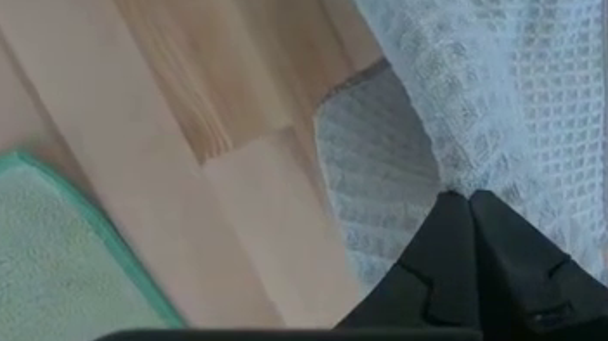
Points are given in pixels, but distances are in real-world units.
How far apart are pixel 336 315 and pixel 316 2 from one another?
0.146 m

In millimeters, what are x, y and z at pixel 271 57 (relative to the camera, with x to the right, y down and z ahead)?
(-14, -49, 246)

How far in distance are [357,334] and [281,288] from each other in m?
0.238

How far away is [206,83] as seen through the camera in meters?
0.248

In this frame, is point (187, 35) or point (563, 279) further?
point (187, 35)

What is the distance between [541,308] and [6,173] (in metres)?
0.242

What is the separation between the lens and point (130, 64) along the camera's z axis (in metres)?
0.246

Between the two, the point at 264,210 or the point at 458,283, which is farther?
the point at 264,210

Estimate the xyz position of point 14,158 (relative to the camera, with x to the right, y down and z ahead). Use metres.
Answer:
(-0.116, -0.006, 0.251)

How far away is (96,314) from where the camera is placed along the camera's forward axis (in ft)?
0.884

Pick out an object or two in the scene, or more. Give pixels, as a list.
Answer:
- grey towel [463, 156]

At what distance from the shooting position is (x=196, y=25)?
0.795 ft

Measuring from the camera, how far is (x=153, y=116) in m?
0.251

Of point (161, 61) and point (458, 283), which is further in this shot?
point (161, 61)

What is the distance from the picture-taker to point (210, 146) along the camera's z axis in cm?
25.4

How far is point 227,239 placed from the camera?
0.265 meters

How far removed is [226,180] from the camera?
258 mm

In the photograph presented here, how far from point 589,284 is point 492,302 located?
0.050 feet
